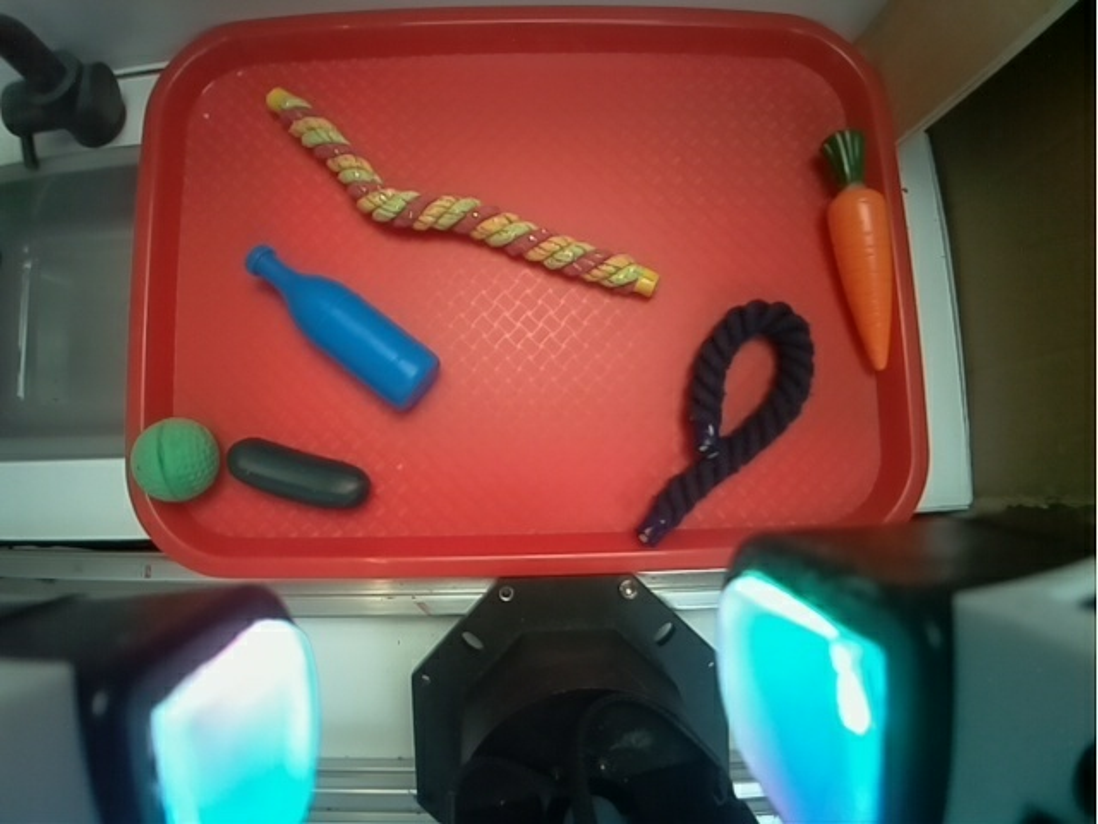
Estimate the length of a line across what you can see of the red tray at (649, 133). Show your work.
Actual size ≈ 40.4 cm
Opposite edges: (132, 302), (909, 280)
Size in pixels = √((909 − 132)² + (302 − 280)²) = 777 px
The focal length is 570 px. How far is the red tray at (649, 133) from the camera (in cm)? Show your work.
Distance from the camera = focal length × actual size / size in pixels = 570 × 40.4 / 777 = 29.6 cm
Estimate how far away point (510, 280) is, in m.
0.300
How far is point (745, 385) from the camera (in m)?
0.296
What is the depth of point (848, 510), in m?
0.293
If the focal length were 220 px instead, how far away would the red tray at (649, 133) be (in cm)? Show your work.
Distance from the camera = focal length × actual size / size in pixels = 220 × 40.4 / 777 = 11.4 cm
